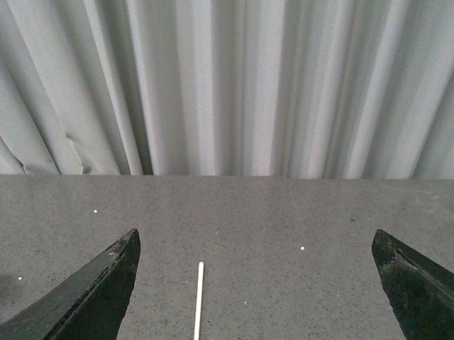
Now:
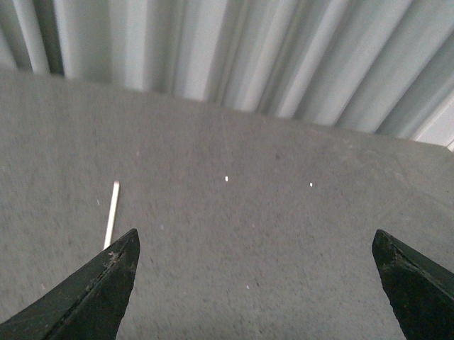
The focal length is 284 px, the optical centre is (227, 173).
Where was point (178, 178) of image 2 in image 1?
[255, 252]
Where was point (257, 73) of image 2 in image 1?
[317, 142]
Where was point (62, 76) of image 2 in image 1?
[151, 174]
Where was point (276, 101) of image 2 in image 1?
[341, 164]
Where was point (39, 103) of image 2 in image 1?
[136, 199]
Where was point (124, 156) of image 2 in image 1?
[205, 236]
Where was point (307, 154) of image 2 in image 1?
[385, 213]
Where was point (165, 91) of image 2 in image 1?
[235, 172]
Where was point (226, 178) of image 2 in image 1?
[302, 248]
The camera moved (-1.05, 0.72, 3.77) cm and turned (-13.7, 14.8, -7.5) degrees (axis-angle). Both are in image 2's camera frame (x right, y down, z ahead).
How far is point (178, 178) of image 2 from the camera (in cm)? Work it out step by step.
Same point in image 1: (255, 252)
Lens distortion: small
Without the rotation = (255, 252) rotated by (13.7, -14.8, 7.5) degrees = (175, 181)
Shift in x = 175 − 178 = -3 px, too small to triangulate
Estimated depth ≈ 45.0 cm
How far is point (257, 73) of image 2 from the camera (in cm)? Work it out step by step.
Same point in image 1: (317, 142)
Lens distortion: small
Without the rotation = (317, 142) rotated by (13.7, -14.8, 7.5) degrees = (251, 81)
Shift in y = 81 − 73 = 8 px, too small to triangulate
Estimated depth ≈ 61.6 cm
